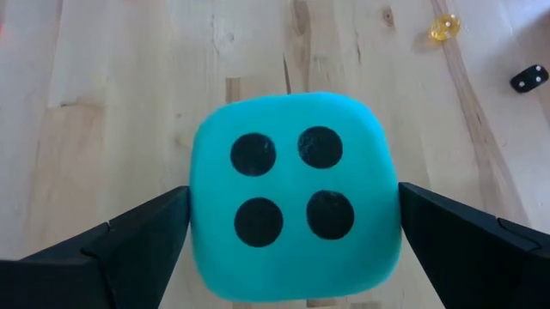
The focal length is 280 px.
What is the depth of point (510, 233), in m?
0.07
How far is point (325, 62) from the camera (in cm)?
20.7
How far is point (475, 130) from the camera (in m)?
0.19
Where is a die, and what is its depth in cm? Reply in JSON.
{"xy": [296, 227], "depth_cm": 9.8}
